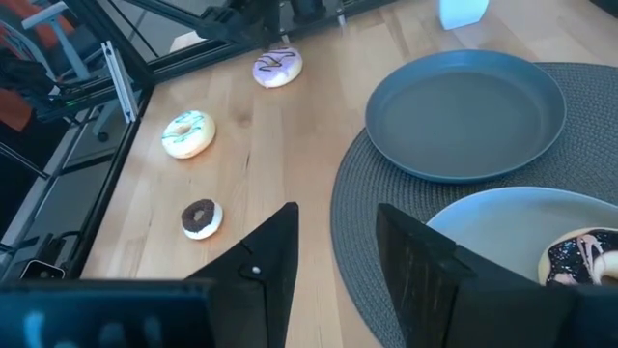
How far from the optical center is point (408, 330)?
8.3 cm

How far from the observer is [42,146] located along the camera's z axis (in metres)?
2.488

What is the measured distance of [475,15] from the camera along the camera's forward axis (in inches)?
17.53

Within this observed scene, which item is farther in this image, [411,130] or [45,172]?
[45,172]

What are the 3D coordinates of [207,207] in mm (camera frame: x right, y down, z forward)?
(-122, 39, 377)

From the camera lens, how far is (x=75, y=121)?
9.347 feet

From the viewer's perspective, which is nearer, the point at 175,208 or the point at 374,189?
the point at 374,189

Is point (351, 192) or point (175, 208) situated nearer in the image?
point (351, 192)

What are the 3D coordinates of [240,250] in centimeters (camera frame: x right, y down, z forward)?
(-1.6, 1.8, 7.3)

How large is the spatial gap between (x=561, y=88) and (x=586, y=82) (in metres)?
0.023

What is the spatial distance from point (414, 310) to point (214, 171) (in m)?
0.394

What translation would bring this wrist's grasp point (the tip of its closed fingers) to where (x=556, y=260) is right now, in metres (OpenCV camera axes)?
(0.162, 0.041, 0.107)

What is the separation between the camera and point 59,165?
2451mm

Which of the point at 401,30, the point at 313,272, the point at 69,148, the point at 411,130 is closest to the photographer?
the point at 313,272

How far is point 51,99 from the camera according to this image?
69.6cm

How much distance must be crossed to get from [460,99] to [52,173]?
3.007m

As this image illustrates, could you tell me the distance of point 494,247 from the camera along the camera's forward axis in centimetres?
26.1

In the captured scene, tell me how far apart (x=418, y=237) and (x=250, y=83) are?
51.6cm

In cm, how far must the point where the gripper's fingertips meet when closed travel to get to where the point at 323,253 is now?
21.2

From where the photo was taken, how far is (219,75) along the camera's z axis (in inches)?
23.74

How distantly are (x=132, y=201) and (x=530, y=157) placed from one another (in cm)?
49.5

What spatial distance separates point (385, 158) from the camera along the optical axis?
357mm

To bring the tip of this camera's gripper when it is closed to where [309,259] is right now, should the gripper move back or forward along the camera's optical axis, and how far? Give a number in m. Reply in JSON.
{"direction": "forward", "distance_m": 0.205}

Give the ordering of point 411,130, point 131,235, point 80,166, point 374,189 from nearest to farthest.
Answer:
point 374,189, point 411,130, point 131,235, point 80,166

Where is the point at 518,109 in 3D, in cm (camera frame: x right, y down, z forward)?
(22.5, -7.0, 33.5)

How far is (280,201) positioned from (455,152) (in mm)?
199

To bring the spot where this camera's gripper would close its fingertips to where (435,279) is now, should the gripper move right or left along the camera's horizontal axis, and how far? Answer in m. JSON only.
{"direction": "right", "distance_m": 0.017}
